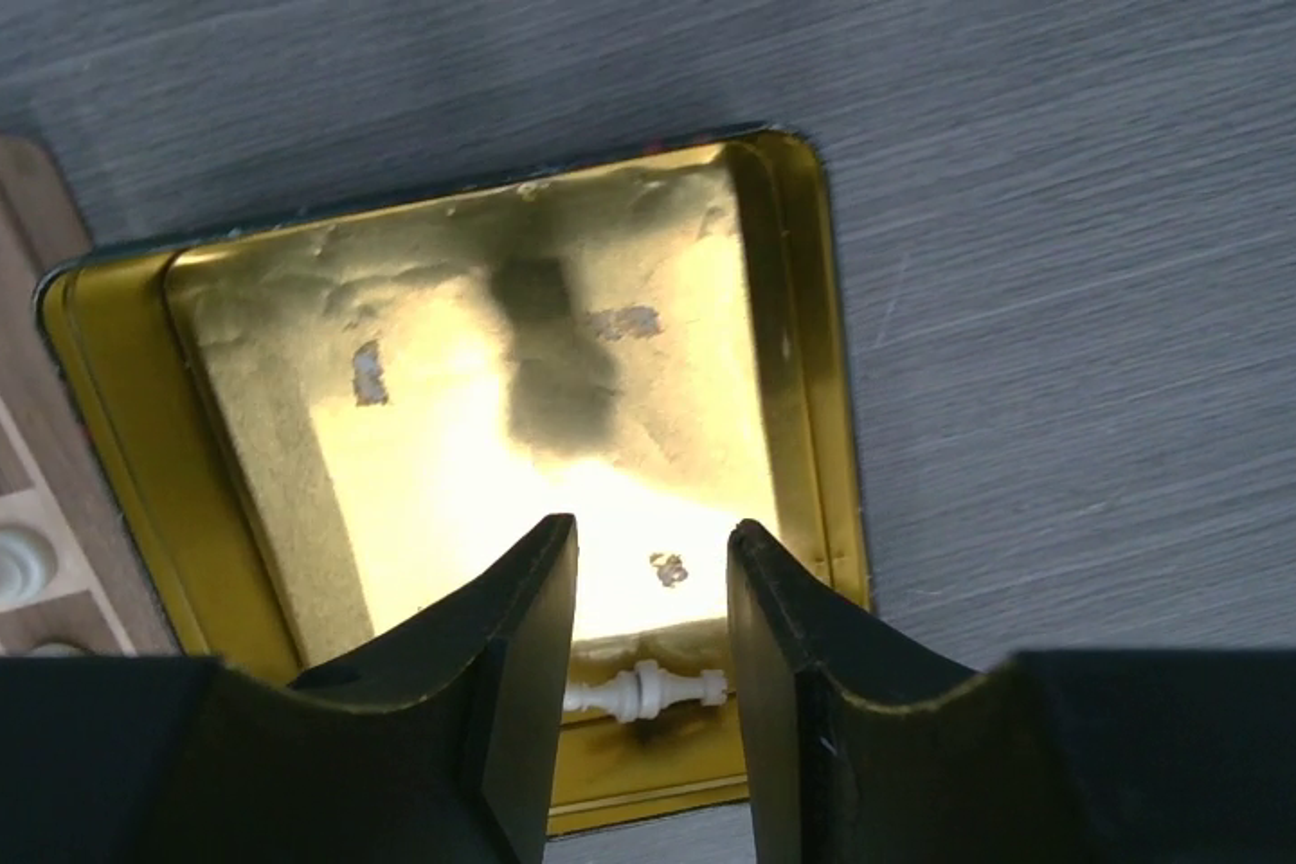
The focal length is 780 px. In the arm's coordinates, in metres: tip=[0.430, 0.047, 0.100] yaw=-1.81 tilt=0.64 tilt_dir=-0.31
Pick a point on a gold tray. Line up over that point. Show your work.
Gold tray: at (107, 342)
Spot straight below the gripper: (635, 437)
Error right in the picture: about -0.122 m
Error up in the picture: about 0.033 m
Picture right, in the arm's axes = (cos(yaw), sin(yaw)) = (cos(-1.81), sin(-1.81)) = (-0.237, -0.972)
Picture up, in the arm's axes = (-sin(yaw), cos(yaw)) = (0.972, -0.237)
Move = error right * picture right + error up * picture up = -0.122 * (-0.237, -0.972) + 0.033 * (0.972, -0.237) = (0.061, 0.111) m
New position = tip + move = (0.430, 0.047) + (0.061, 0.111) = (0.491, 0.158) m
Distance to move = sqrt(0.061^2 + 0.111^2) = 0.127 m
Lined up already (within 0.02 m)? 0.127 >= 0.02, so no
